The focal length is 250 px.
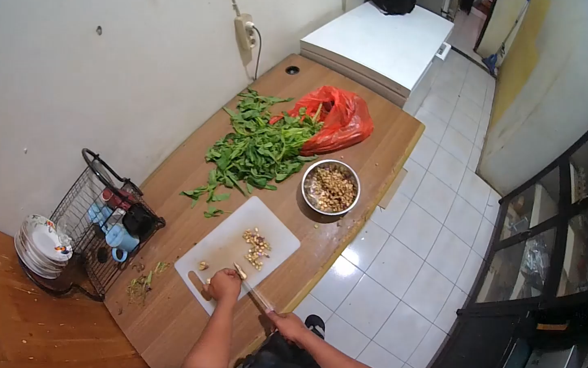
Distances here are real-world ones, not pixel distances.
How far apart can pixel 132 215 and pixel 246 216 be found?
388 mm

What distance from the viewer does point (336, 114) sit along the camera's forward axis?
2.681ft

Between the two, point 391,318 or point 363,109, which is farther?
point 391,318

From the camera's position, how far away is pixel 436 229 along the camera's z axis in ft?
4.794

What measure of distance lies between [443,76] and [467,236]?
159.4 centimetres

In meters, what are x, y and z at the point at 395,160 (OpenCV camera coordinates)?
(0.380, -0.090, 0.877)

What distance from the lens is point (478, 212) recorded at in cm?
146.4

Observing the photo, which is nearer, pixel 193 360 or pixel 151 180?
pixel 193 360

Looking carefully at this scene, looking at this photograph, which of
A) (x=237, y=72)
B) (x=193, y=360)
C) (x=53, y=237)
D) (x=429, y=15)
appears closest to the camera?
(x=193, y=360)

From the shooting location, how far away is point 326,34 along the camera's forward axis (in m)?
1.083

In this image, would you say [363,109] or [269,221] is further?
[363,109]

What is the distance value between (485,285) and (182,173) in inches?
72.89

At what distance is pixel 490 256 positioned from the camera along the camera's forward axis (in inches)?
49.67

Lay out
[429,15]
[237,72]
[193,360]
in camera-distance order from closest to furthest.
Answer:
[193,360], [237,72], [429,15]

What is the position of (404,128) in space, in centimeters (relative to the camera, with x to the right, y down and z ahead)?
(45.5, -22.9, 93.2)

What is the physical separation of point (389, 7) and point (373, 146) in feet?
3.354

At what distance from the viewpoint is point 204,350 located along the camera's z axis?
39.1 centimetres

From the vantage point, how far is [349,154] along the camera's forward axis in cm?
89.0

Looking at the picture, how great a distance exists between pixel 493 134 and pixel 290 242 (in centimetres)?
188.7

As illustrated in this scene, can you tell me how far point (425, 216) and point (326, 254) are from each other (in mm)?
1095

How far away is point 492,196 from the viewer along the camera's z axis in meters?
1.502

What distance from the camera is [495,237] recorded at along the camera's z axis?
130.4cm

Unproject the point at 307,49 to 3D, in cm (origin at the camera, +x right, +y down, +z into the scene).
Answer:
(7.8, -66.6, 110.7)
